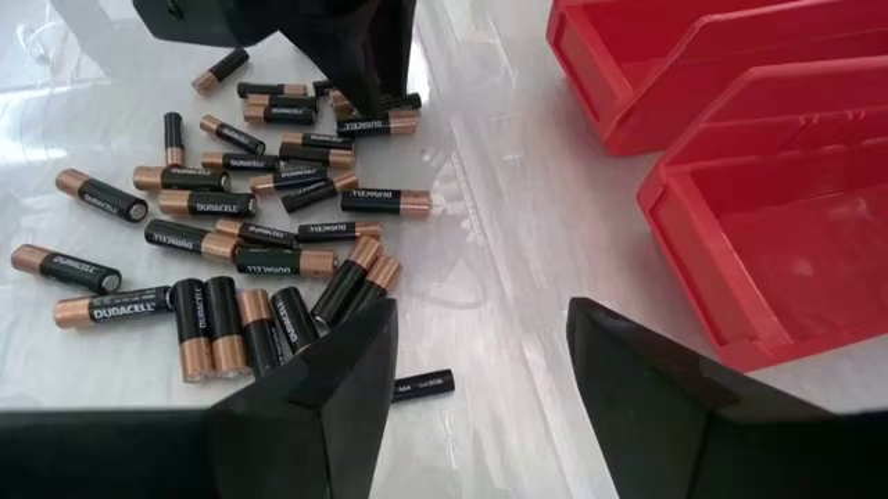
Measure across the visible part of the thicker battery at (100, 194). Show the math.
True span ≈ 5.1 cm
Edges: (58, 176), (144, 214)
Apparent span = √((144 - 58)² + (214 - 176)²) = 94 px
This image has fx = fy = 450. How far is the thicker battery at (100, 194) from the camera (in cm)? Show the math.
Depth = focal length × true span / apparent span = 450 × 5.1 / 94 = 24.4 cm
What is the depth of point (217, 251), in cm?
22.5
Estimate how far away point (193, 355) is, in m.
0.20
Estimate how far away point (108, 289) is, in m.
0.22
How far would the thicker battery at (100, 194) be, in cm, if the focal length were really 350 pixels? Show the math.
Depth = focal length × true span / apparent span = 350 × 5.1 / 94 = 19.0 cm
